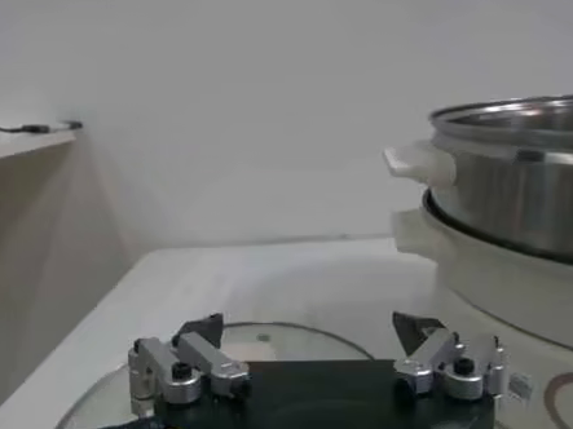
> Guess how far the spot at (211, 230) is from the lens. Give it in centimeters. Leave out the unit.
71.0
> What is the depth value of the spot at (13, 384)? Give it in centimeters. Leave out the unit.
85.1
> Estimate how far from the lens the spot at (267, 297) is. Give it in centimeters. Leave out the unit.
53.1
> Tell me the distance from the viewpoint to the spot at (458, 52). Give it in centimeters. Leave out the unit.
59.3
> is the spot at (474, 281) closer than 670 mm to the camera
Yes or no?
Yes
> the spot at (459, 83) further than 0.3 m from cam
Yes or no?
Yes
